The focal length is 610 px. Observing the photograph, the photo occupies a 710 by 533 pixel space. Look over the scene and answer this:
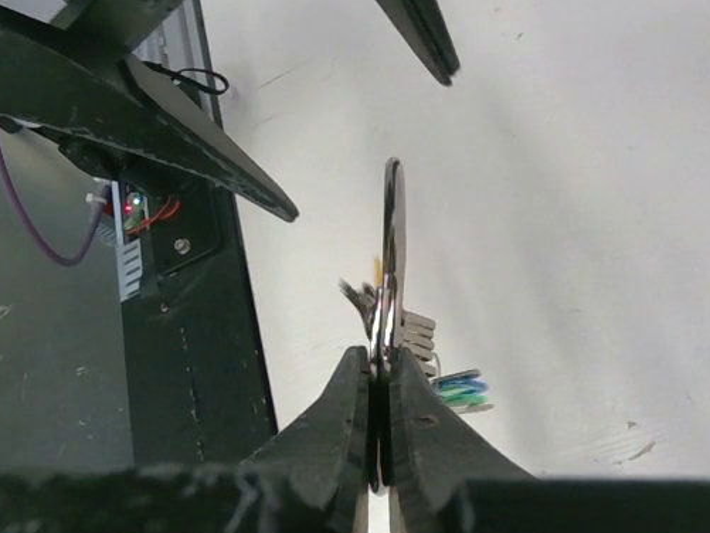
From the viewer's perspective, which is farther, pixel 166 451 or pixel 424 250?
pixel 166 451

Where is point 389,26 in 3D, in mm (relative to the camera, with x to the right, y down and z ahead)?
(30, -210, 541)

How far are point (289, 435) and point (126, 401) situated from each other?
0.483 m

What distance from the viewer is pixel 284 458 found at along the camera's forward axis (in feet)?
0.262

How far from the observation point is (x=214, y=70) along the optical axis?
61.9 centimetres

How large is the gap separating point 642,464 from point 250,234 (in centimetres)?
34.7

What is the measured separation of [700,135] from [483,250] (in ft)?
0.528

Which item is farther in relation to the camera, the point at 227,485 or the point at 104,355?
the point at 104,355

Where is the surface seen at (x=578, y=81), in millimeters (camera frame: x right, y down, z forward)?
(165, -136, 446)

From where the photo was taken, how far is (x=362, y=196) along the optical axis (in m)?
0.494

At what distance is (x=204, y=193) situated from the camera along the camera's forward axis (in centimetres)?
56.1

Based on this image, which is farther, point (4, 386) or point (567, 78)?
point (4, 386)

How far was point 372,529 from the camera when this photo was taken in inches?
3.42

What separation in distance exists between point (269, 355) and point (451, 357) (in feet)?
0.481

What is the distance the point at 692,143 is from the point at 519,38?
16.0 centimetres

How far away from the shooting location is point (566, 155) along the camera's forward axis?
43.1 centimetres

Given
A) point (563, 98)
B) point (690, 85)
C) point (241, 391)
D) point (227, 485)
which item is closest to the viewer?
point (227, 485)

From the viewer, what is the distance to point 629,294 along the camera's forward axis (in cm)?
38.0

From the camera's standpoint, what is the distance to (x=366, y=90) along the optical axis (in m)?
0.529

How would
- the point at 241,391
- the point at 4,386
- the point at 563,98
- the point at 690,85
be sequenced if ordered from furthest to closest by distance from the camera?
the point at 4,386 → the point at 241,391 → the point at 563,98 → the point at 690,85

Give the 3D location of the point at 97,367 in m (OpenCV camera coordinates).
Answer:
(-0.230, 0.091, 0.555)

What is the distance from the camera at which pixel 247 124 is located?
22.66 inches

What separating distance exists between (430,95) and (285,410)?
0.898 feet
